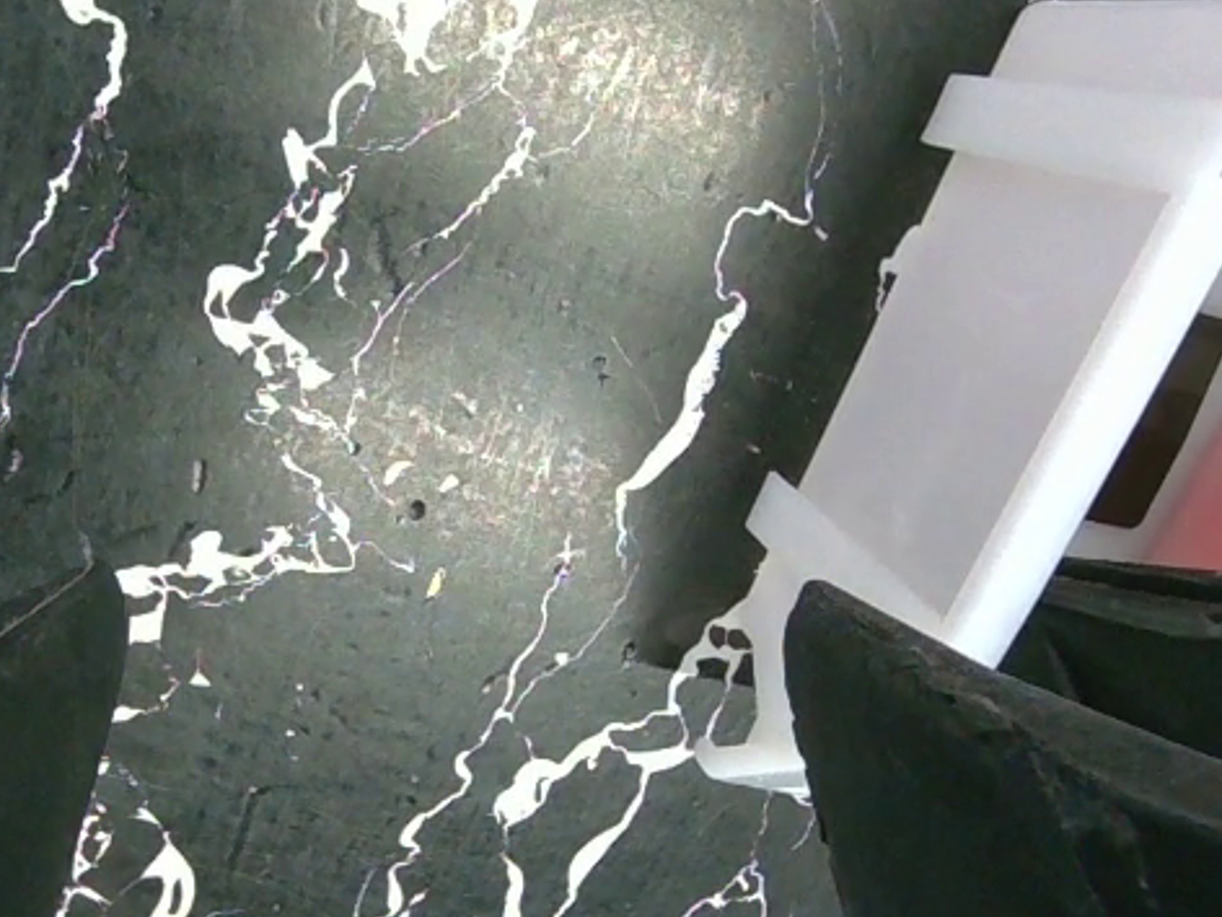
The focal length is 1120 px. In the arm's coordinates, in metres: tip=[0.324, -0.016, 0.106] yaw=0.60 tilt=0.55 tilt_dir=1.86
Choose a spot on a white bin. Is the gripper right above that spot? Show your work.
White bin: at (1181, 125)
Where the gripper would land: (374, 395)
Error right in the picture ≈ 0.114 m
Error up in the picture ≈ 0.057 m
Picture right, in the arm's axes = (cos(yaw), sin(yaw)) = (cos(0.60), sin(0.60)) = (0.825, 0.565)
Picture up, in the arm's axes = (-sin(yaw), cos(yaw)) = (-0.565, 0.825)
Move = error right · picture right + error up · picture up = 0.114 · (0.825, 0.565) + 0.057 · (-0.565, 0.825) = (0.062, 0.111) m
New position = tip + move = (0.324, -0.016) + (0.062, 0.111) = (0.386, 0.095) m
Length of the move = √(0.062² + 0.111²) = 0.127 m
Lined up (within 0.02 m)? 0.127 ≥ 0.02, so no
